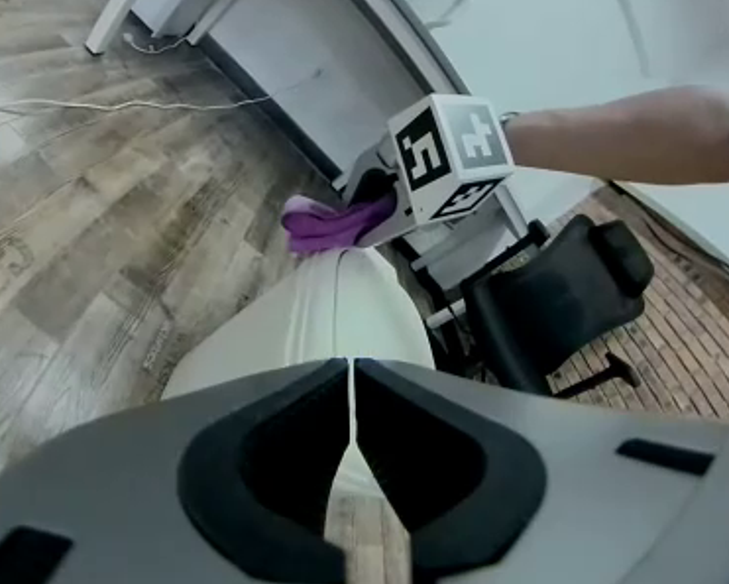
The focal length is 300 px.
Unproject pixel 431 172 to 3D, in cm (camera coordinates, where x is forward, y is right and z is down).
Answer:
(20.2, 5.0, -8.6)

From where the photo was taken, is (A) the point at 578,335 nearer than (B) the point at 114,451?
No

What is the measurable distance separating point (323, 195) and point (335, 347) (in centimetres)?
132.9

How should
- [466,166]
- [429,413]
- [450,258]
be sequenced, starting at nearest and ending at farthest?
[429,413], [466,166], [450,258]

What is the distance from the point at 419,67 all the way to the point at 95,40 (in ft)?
3.208

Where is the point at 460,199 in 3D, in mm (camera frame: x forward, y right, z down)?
(214, 74, -68)

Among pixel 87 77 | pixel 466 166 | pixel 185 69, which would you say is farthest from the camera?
pixel 185 69

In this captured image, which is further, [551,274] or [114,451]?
[551,274]

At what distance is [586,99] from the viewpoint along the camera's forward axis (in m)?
1.307

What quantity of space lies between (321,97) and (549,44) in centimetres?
130.1

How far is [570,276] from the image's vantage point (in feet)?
3.814

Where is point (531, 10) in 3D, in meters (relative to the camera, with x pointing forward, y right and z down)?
(0.978, 0.904, -1.367)

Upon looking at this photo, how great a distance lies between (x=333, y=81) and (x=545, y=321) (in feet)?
4.920

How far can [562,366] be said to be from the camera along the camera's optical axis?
132.9cm

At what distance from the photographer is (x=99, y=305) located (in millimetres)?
410

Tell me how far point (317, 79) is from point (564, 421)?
5.287ft

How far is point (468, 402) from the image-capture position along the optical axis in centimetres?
8.0

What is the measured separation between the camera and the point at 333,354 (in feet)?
0.782

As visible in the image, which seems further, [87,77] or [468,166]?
[87,77]

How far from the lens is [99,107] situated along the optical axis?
1.639ft

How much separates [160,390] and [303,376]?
505mm

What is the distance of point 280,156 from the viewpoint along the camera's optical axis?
1.260 m

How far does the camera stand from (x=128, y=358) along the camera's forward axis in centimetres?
42.7
